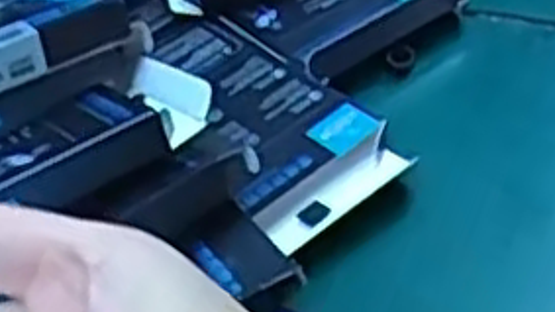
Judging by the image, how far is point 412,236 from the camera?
0.481 m

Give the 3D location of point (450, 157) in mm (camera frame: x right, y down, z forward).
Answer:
(72, 1, 497)

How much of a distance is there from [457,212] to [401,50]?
0.326 feet

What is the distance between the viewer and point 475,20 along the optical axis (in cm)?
56.9

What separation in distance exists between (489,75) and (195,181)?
0.570 feet

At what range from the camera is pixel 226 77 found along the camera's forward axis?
0.533 metres

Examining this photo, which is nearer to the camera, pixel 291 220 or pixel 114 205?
pixel 114 205

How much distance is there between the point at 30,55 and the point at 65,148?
0.129ft

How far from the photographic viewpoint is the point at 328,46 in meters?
0.534

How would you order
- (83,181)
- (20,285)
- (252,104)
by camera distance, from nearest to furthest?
(20,285) → (83,181) → (252,104)

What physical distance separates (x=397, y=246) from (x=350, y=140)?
0.160 ft

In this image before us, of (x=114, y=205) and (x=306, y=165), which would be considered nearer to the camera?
(x=114, y=205)

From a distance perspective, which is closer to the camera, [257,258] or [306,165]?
[257,258]

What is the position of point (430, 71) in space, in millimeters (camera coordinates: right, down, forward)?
(70, -39, 546)

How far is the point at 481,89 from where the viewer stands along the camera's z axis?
52.9 cm

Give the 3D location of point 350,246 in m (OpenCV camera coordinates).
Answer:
(0.029, 0.036, 0.480)

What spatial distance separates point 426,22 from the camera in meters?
0.560

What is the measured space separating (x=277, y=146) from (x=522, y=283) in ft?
0.370

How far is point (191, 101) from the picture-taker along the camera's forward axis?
1.422 ft

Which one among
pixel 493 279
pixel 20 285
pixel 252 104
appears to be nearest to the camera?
pixel 20 285

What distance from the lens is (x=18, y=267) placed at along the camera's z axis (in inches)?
11.25

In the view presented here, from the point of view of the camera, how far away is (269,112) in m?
0.511

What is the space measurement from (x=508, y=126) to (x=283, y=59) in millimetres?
105
